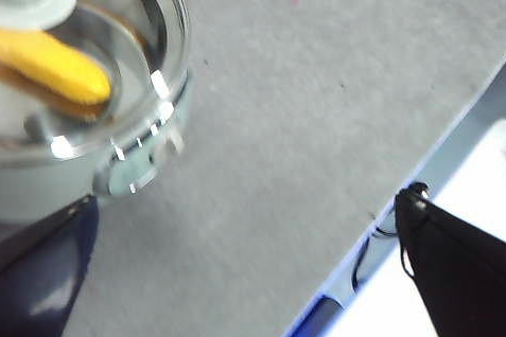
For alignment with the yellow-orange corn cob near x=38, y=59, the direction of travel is left.
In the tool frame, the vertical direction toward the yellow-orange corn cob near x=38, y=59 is down.
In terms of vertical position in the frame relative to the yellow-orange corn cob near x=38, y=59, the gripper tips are further down.
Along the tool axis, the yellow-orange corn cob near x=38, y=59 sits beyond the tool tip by 11.1 in.
